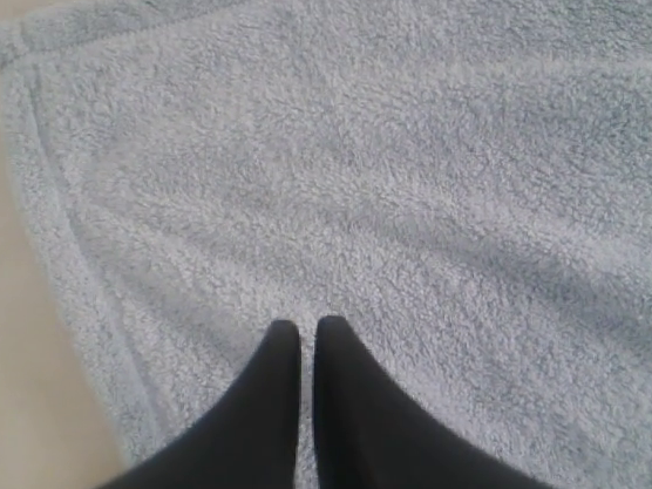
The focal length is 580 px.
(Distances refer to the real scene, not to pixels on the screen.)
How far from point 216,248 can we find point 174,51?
8.6cm

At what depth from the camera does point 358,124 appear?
0.775 ft

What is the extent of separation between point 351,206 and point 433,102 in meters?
0.054

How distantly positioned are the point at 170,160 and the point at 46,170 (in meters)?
0.054

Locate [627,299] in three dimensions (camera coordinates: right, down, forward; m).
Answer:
(0.115, 0.021, 0.228)

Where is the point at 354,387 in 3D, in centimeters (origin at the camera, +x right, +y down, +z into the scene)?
(0.4, 2.1, 8.7)

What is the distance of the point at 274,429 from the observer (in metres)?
0.074

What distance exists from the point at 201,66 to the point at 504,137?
0.423 feet

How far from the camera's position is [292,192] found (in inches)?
9.24

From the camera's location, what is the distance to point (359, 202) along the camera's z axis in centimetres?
23.4

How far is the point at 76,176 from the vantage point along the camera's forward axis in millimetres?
242

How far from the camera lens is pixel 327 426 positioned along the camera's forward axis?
0.302 ft

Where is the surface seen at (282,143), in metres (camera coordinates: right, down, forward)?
(-0.018, -0.042, 0.237)

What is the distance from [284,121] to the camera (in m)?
0.237

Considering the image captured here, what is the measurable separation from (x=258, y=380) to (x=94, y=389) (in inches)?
6.74

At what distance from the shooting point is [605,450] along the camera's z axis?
223 millimetres

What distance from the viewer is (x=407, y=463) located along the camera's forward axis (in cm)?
6.6

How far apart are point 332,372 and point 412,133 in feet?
0.530
